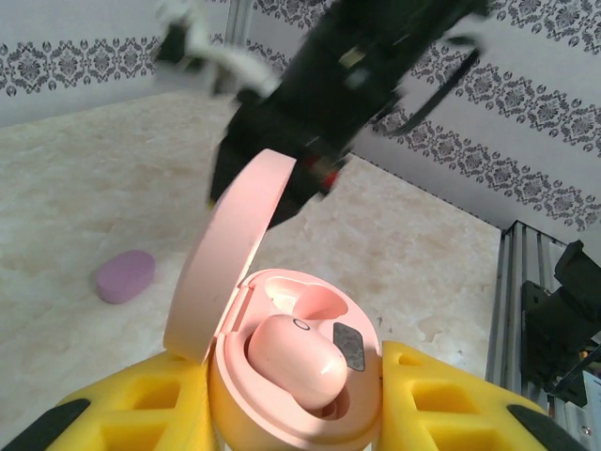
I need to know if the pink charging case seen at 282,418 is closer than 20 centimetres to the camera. Yep.
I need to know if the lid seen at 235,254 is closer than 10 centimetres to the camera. Yep.
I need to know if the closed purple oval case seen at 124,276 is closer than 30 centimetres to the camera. Nope.
